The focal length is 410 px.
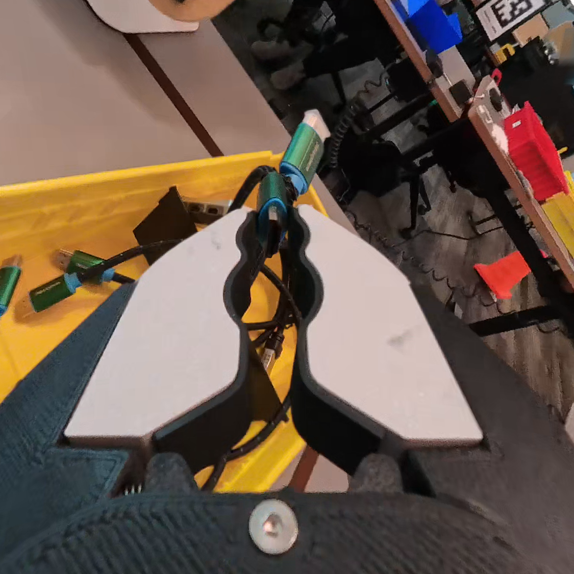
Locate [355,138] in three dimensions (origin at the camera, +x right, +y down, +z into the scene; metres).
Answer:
(0.345, -0.771, 2.005)

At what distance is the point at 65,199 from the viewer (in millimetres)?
237

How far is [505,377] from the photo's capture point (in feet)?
0.25

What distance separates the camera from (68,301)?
30.0 centimetres

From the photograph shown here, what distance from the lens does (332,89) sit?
7.932 ft

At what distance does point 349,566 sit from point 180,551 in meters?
0.02

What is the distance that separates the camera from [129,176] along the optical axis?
10.06 inches

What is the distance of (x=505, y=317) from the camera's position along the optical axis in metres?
2.17

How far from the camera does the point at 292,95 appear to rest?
6.788 ft

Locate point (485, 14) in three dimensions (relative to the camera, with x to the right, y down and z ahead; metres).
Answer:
(1.051, -1.459, 2.037)

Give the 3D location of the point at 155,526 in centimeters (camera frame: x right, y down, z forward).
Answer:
(-1.6, 2.8, 5.3)

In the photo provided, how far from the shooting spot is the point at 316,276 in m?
0.10

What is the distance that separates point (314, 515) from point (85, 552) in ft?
0.09

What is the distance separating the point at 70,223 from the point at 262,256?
0.654ft

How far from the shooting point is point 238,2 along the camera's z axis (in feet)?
6.58
